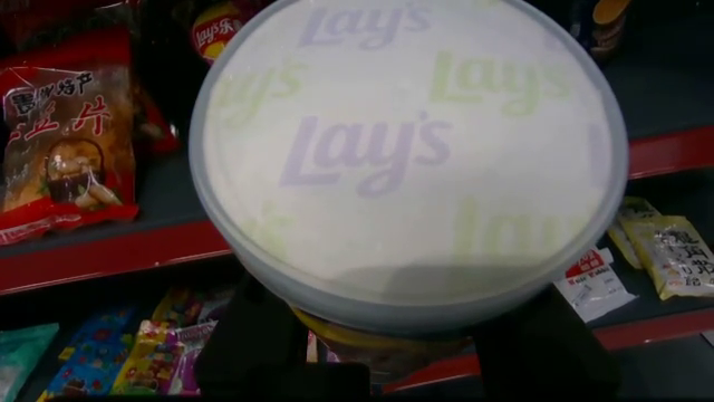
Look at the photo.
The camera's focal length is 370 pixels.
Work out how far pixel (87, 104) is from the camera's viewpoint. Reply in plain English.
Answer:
The image puts pixel (87, 104) at a depth of 42.9cm.
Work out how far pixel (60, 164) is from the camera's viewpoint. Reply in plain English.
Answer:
The image puts pixel (60, 164) at a depth of 40.3cm.
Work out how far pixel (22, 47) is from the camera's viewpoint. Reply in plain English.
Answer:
The image puts pixel (22, 47) at a depth of 47.9cm.
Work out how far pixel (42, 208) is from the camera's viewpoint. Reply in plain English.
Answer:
The image puts pixel (42, 208) at a depth of 39.8cm.
